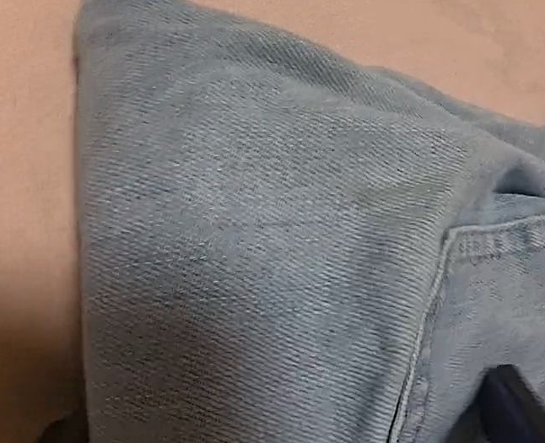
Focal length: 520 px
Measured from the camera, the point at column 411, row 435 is 104 millimetres away.
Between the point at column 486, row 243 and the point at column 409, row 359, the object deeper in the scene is the point at column 486, row 243.
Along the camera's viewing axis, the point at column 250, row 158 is 116 millimetres out.
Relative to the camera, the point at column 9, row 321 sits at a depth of 111 millimetres.
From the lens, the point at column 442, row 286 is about 118 millimetres away.
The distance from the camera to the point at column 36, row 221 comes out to 121 millimetres.
